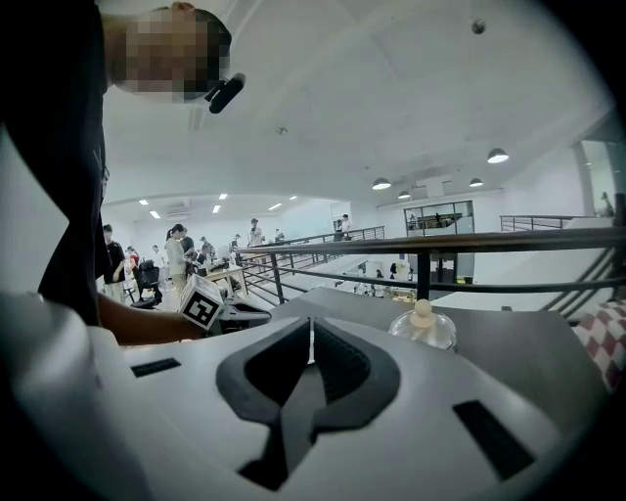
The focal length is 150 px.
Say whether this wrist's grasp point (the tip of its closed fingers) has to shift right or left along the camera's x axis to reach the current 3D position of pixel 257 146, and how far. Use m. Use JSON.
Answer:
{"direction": "left", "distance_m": 1.177}

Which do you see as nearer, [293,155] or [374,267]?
[293,155]

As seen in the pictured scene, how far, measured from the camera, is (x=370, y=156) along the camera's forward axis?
3853mm

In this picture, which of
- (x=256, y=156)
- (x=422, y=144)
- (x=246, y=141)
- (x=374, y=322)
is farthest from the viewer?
(x=422, y=144)

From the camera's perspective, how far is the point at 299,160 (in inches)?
135.03

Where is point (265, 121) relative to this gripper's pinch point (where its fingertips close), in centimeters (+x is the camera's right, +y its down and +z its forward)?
(-91.1, -247.9, 215.2)

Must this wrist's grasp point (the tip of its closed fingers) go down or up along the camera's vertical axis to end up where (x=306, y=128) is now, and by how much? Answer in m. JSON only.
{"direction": "up", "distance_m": 2.591}

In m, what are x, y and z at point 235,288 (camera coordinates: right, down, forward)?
(-1.837, 0.943, 3.184)

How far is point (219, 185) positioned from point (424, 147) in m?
5.676

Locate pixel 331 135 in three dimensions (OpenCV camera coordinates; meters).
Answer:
(0.411, -2.614, 2.940)

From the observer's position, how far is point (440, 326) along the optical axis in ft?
0.496

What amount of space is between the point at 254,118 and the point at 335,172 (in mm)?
2805

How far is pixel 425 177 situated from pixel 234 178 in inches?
255.43

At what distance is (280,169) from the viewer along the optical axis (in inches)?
132.27

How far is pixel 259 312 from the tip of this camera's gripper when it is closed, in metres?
0.266

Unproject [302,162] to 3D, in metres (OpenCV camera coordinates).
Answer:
(-0.275, -2.200, 3.509)

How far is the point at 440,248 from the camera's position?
524 millimetres

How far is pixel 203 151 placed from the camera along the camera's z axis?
2177 millimetres

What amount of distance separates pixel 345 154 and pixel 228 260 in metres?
3.922

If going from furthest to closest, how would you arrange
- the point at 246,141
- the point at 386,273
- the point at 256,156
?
the point at 386,273
the point at 256,156
the point at 246,141

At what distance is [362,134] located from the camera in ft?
9.777

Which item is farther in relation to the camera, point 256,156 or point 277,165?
point 277,165

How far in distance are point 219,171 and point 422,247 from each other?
11.762ft

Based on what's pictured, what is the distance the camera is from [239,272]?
2.164m

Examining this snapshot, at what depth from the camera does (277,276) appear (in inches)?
64.70

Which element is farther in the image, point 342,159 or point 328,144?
point 342,159

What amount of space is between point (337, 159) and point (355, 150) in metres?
0.573
